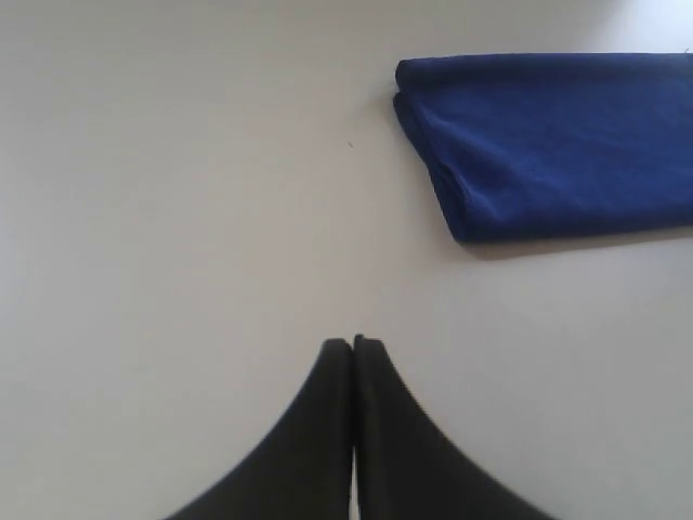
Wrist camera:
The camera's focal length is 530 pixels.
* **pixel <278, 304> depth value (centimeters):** 30.7
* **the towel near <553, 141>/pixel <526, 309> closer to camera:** pixel <526, 309>
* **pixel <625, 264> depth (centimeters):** 36.2
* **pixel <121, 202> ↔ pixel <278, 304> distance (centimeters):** 12.0
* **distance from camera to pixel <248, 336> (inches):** 11.6
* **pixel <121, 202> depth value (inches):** 13.1
